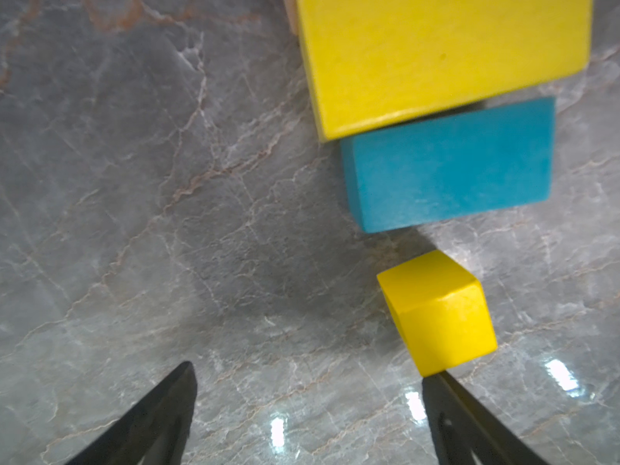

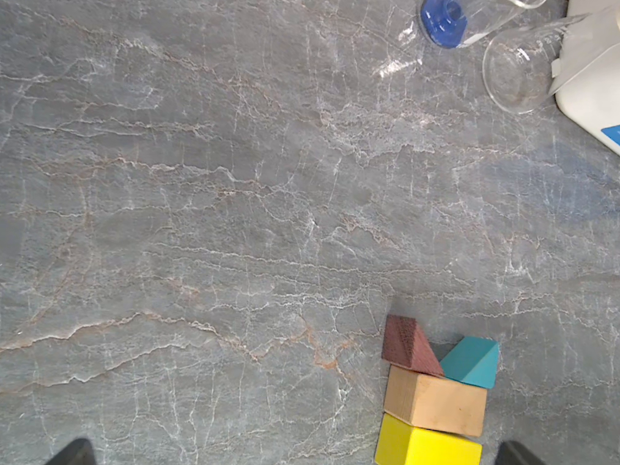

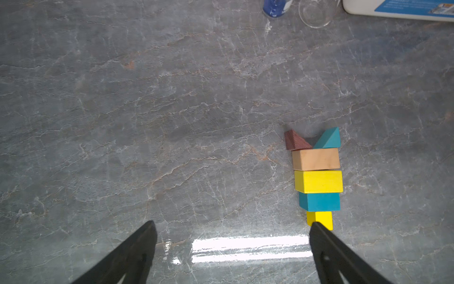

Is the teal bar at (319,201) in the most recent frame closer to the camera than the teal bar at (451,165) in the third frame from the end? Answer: No.
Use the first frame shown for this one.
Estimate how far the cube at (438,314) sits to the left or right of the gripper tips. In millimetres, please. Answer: 39 to the right
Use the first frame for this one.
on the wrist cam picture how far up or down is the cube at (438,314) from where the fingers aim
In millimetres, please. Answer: 33 up
